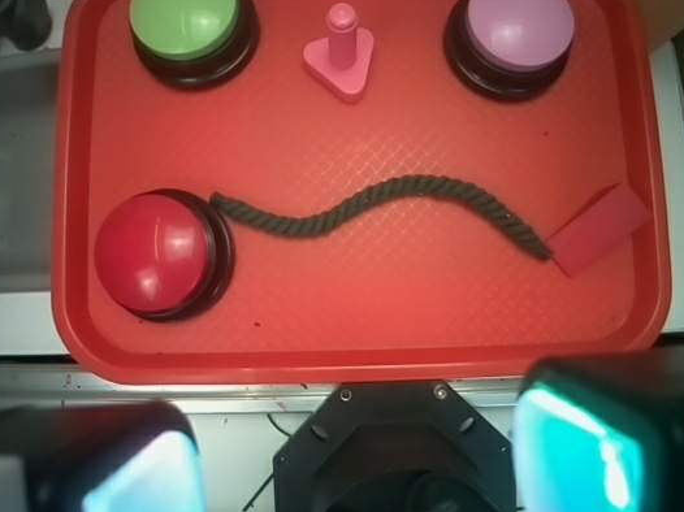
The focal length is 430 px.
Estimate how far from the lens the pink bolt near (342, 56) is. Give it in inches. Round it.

approximately 11 in

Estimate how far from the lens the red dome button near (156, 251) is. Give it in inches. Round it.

approximately 10 in

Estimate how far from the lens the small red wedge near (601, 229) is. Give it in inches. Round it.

approximately 11 in

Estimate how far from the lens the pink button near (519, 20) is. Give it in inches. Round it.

approximately 10 in

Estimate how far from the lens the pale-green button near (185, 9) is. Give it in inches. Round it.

approximately 10 in

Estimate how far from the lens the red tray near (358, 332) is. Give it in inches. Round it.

approximately 11 in

